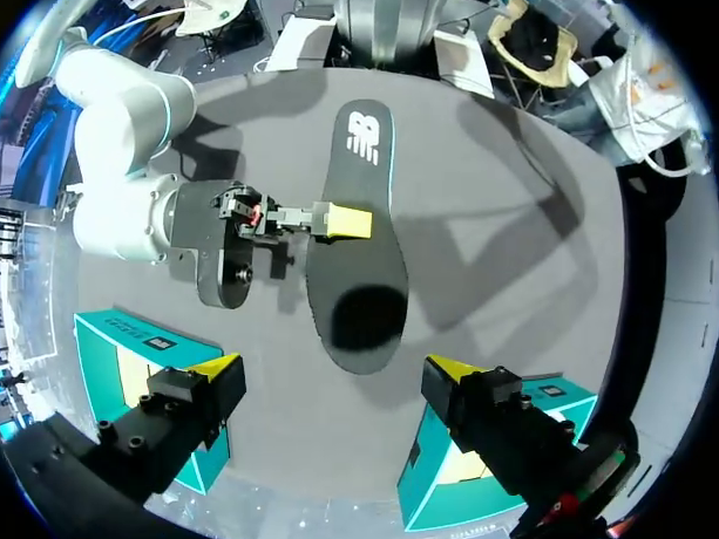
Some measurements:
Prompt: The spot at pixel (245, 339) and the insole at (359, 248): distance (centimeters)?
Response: Roughly 31.5 centimeters.

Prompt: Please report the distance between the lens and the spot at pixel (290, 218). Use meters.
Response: Roughly 0.189 meters.

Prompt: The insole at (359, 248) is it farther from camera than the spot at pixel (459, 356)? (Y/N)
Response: N.

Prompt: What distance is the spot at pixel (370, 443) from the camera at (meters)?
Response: Roughly 0.402 meters.

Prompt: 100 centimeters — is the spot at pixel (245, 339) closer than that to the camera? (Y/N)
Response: Y.

